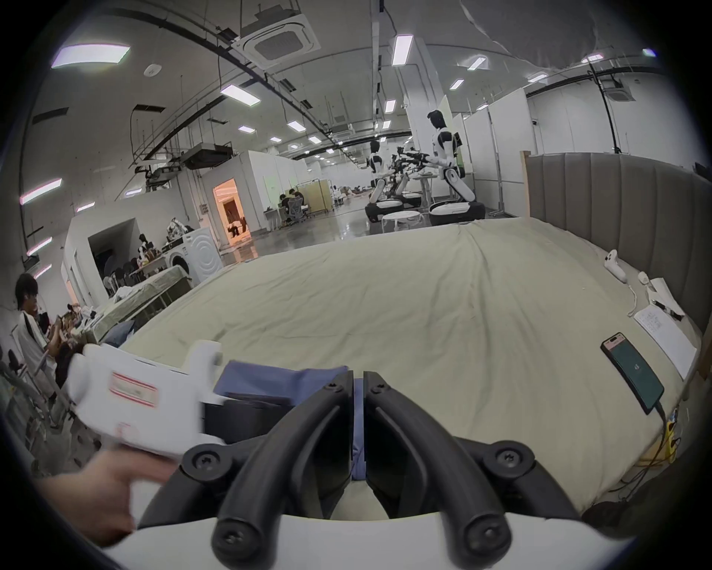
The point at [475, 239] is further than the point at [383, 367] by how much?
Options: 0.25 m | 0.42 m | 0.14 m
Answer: 0.42 m
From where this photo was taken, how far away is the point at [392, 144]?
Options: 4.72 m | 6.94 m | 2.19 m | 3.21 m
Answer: 6.94 m
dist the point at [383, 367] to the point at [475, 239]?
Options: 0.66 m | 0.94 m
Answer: 0.66 m
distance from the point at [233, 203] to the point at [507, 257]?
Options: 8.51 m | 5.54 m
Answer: 8.51 m
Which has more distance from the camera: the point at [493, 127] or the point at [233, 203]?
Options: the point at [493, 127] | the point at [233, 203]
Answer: the point at [233, 203]
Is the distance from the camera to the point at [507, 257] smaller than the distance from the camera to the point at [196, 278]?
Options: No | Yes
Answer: Yes
